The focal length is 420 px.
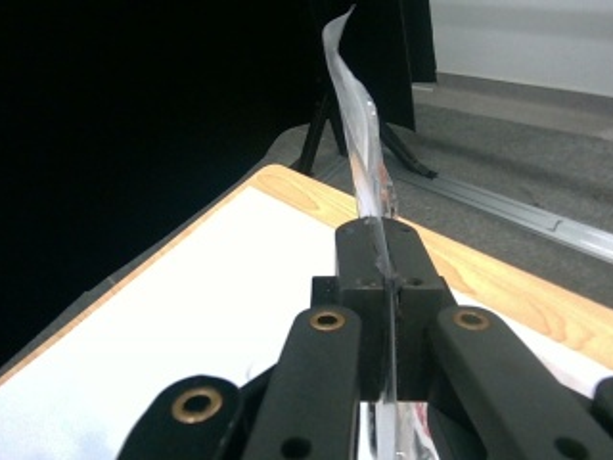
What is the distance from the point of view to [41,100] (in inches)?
39.21

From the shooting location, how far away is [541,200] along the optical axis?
47.90 inches

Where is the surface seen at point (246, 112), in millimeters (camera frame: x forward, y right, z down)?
(1417, -199, -396)

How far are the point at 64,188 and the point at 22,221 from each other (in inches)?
4.79

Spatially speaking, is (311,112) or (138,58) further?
(311,112)

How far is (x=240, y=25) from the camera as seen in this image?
1281 millimetres

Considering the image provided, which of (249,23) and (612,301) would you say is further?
(249,23)

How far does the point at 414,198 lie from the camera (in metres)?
1.397

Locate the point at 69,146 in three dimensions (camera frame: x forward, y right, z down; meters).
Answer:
(1.076, -0.586, -0.208)

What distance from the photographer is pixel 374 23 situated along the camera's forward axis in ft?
4.187

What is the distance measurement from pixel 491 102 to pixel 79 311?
1.641 m

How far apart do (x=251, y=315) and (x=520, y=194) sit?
44.04 inches

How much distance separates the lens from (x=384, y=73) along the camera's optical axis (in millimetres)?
1383

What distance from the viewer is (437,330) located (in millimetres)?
68

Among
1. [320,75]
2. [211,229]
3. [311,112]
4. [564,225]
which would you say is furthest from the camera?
[311,112]

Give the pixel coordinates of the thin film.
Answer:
(363,144)

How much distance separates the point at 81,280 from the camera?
1257mm

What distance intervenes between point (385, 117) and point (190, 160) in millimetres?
699
